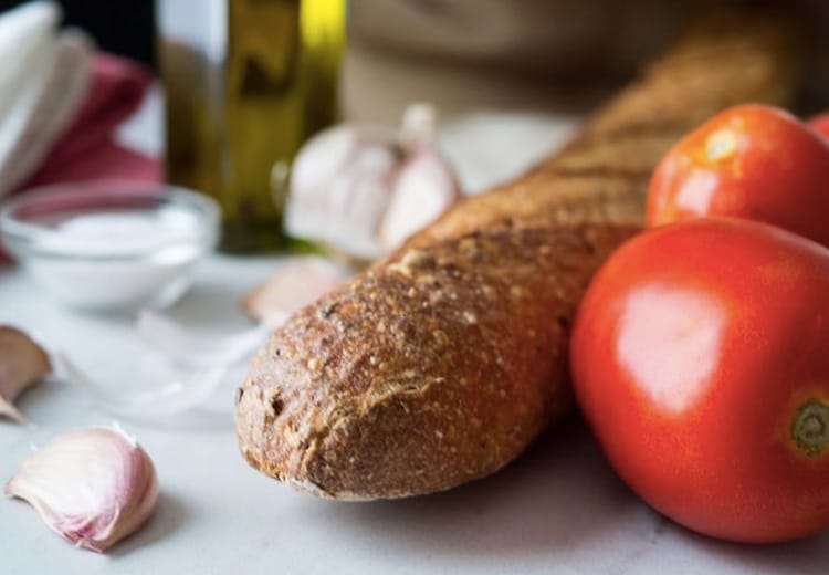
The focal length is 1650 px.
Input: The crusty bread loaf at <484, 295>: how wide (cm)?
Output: 7.3 centimetres
